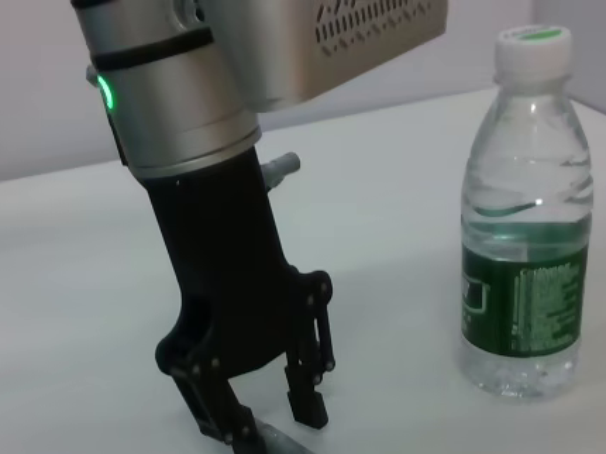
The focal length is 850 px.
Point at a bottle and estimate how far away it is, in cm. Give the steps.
Pixel: (527, 183)
Endpoints: (526, 398), (529, 27)
Apparent size = sqrt((529 - 526)**2 + (398 - 27)**2) = 371 px
Actual size ~ 17.8 cm
Distance from the camera = focal length * actual size / apparent size = 850 * 17.8 / 371 = 40.8 cm
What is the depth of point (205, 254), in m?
0.342
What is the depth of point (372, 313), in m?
0.535
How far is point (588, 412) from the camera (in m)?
0.428
